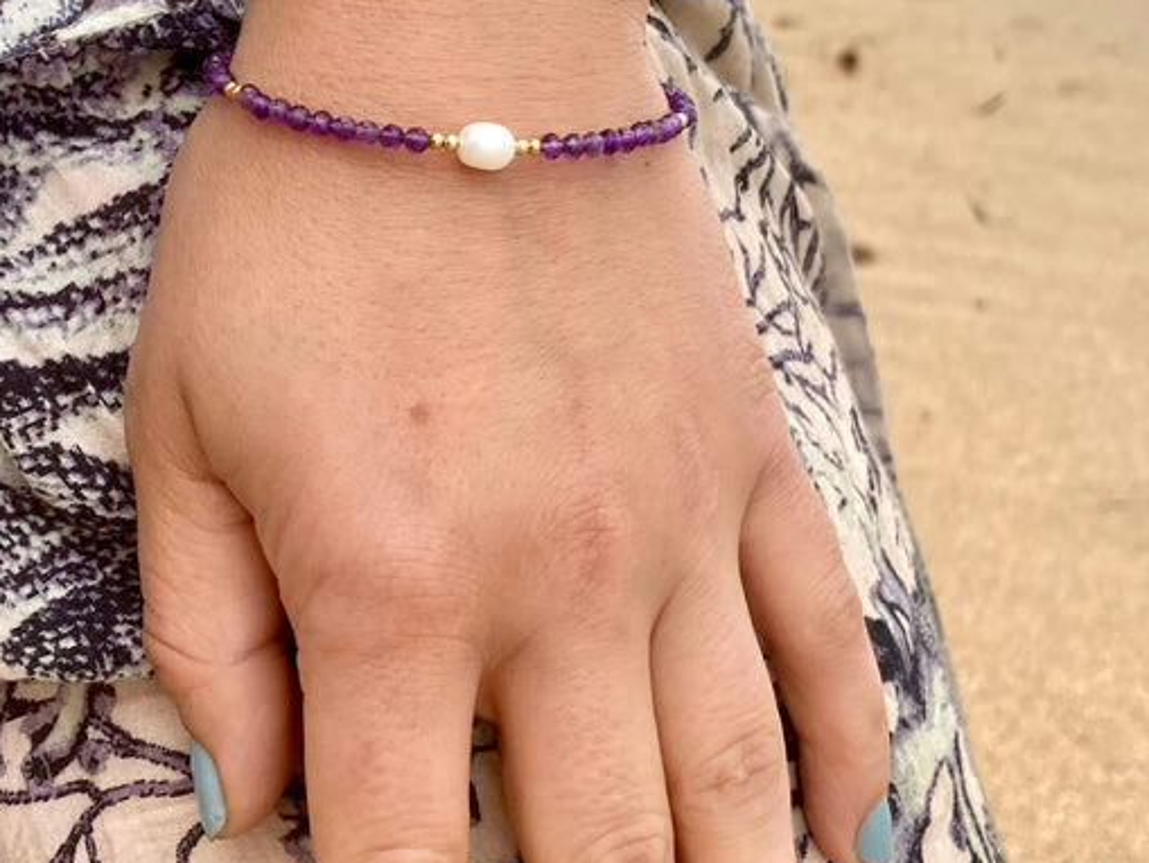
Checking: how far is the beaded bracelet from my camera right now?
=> Around 0.382 m.
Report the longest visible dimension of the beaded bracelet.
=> I'd put the beaded bracelet at 0.062 m.
